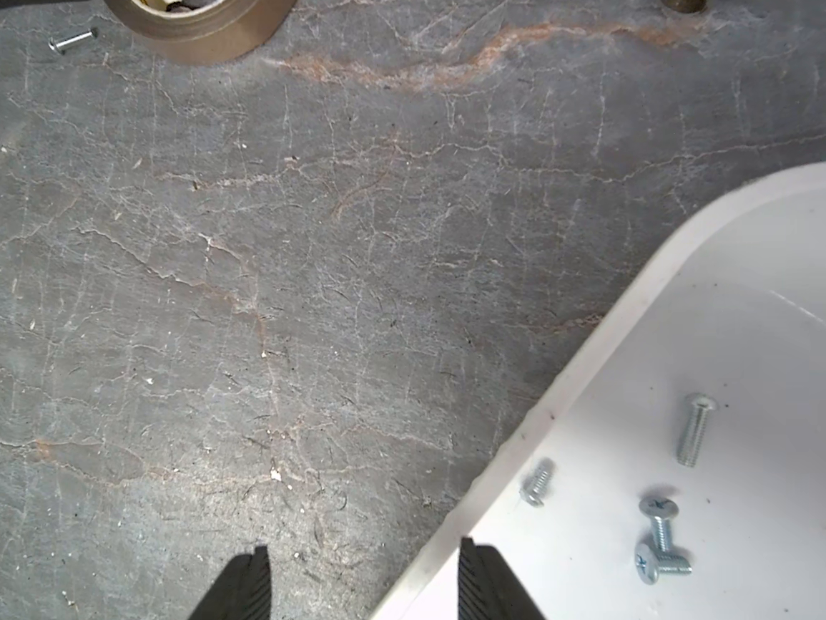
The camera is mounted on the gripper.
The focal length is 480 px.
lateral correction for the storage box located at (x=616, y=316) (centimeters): right by 6.1
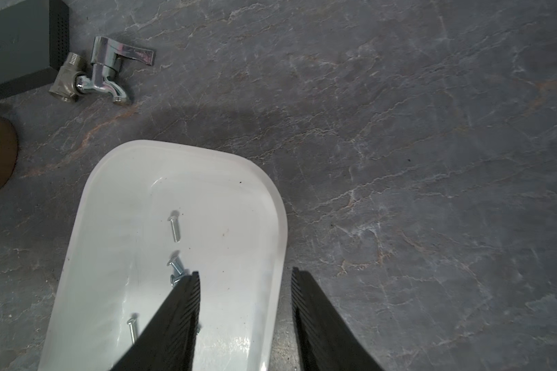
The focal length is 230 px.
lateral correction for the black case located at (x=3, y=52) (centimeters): left by 30.9
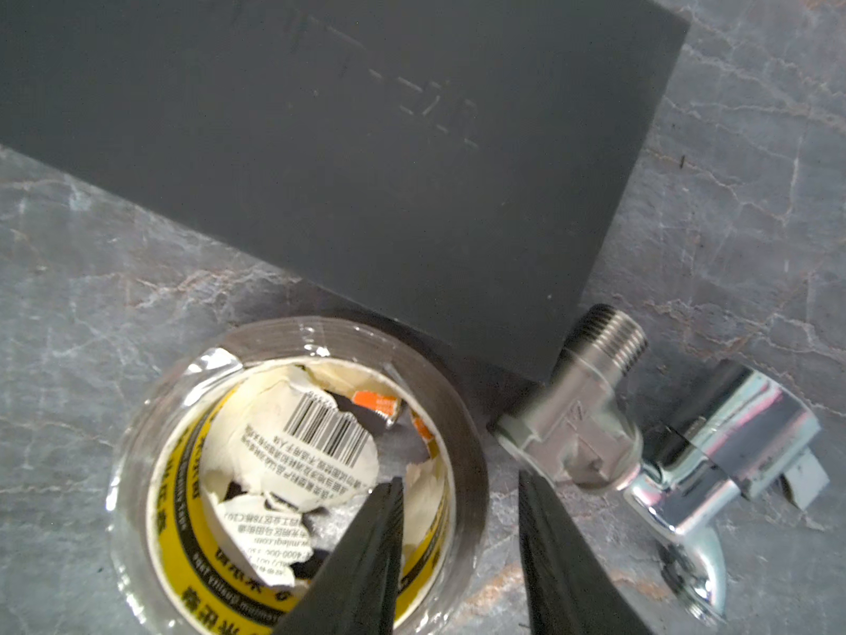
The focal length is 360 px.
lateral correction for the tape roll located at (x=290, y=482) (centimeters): left by 5.3
